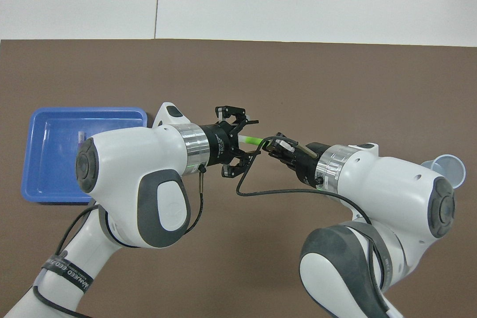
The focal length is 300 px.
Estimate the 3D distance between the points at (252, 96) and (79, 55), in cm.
54.4
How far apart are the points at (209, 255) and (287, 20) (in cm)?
74.2
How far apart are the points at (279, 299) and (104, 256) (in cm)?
50.2
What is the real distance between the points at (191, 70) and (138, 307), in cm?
68.5
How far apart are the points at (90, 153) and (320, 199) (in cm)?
60.8
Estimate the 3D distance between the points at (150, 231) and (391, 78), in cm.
80.6
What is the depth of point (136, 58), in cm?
92.2
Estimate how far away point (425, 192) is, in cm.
34.5
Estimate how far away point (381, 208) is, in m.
0.38
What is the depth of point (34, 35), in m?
0.94
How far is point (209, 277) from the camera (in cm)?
82.7
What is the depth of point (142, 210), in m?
0.41
